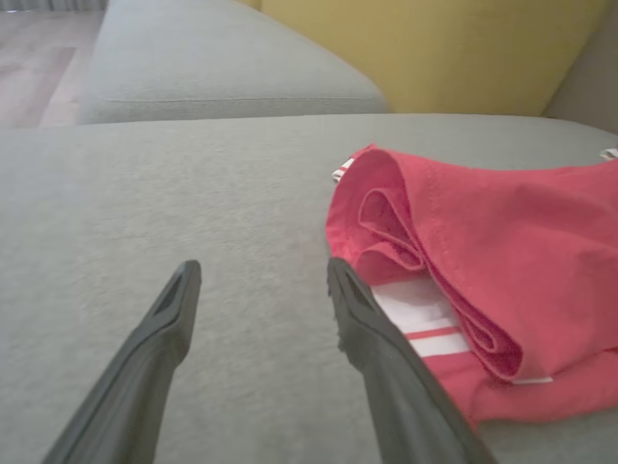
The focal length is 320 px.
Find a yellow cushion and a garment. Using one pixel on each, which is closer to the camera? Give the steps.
Yellow cushion: at (433, 49), depth ≈ 54.7 cm
Garment: at (531, 253), depth ≈ 15.3 cm
Comparison: 15.3 < 54.7
Closer to the camera: garment
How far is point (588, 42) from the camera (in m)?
0.550
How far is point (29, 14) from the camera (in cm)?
250.1
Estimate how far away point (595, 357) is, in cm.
14.7
